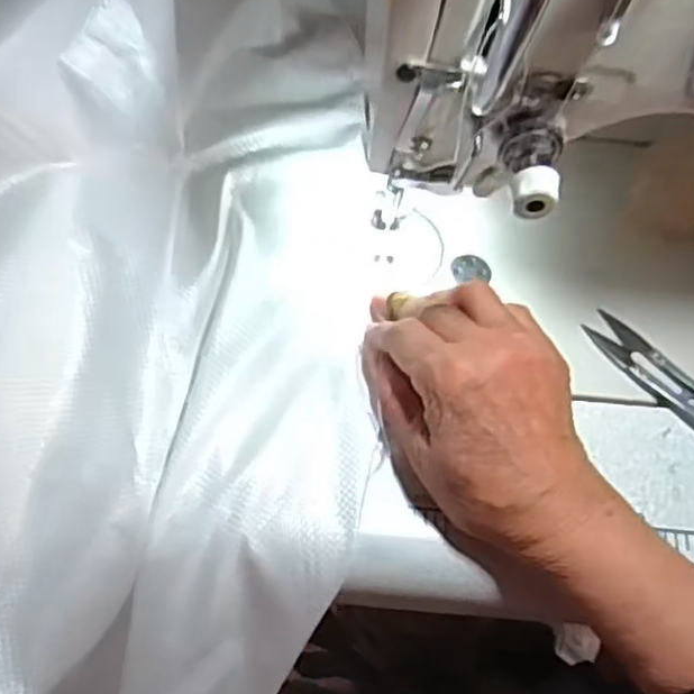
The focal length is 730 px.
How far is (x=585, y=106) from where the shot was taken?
297 millimetres

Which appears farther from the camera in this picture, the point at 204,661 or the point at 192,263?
the point at 192,263

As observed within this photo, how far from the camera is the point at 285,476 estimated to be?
1.118ft

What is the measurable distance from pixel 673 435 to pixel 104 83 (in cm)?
32.6

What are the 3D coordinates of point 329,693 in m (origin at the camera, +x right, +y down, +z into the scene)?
(-0.014, 0.244, 0.480)

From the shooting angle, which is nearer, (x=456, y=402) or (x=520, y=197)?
(x=520, y=197)

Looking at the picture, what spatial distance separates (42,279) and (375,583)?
0.210m

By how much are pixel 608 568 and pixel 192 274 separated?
0.233 meters

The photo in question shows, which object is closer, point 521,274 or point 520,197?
point 520,197

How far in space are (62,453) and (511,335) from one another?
0.683ft

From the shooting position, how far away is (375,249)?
411 mm

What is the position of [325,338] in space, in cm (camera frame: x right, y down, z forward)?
(-1.4, -0.1, 37.5)

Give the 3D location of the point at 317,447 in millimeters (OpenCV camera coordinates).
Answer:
(-17, 51, 349)

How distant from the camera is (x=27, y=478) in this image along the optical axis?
30.3 centimetres

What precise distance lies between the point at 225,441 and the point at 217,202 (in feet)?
0.427

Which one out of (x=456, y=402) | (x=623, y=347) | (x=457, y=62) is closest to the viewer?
(x=457, y=62)

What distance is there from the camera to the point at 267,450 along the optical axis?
345 millimetres

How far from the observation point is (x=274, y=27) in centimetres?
45.4

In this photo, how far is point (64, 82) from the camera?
34.8 centimetres

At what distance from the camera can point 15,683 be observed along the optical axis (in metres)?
0.282

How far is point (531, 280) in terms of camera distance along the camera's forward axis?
42.4cm

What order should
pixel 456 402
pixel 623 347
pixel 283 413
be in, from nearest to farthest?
pixel 456 402, pixel 283 413, pixel 623 347

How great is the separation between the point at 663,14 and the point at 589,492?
17.7 cm
